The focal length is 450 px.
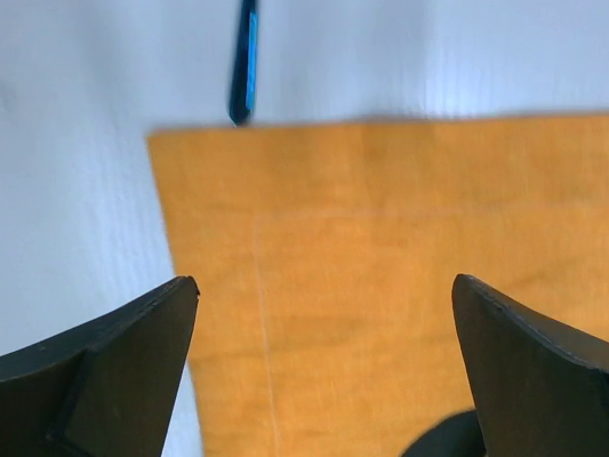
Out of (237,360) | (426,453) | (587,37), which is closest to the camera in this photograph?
(587,37)

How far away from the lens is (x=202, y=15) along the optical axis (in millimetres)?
190

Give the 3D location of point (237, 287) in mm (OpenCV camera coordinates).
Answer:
(-36, 32, 241)

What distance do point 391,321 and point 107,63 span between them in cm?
19.5

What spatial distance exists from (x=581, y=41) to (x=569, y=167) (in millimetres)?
62

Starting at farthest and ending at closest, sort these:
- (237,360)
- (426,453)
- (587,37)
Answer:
(426,453), (237,360), (587,37)

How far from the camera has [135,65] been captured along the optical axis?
196mm

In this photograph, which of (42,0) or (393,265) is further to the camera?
(393,265)

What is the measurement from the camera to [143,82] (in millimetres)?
199

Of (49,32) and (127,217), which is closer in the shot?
(49,32)

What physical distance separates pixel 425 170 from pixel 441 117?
0.090 feet

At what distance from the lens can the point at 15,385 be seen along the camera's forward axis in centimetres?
6.6

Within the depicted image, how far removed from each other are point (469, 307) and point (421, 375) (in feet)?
0.53

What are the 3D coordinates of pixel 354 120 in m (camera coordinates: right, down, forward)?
(0.024, -0.051, 0.212)

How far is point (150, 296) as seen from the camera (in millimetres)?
124

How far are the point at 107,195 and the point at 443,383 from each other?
0.23 meters

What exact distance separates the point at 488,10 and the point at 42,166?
0.22 meters

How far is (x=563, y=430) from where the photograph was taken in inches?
3.09

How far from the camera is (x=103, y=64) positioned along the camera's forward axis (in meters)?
0.20

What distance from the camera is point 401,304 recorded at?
10.00 inches

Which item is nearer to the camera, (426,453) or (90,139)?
(90,139)

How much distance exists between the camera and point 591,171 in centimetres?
23.2

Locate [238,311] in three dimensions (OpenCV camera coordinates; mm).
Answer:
(-36, 46, 247)
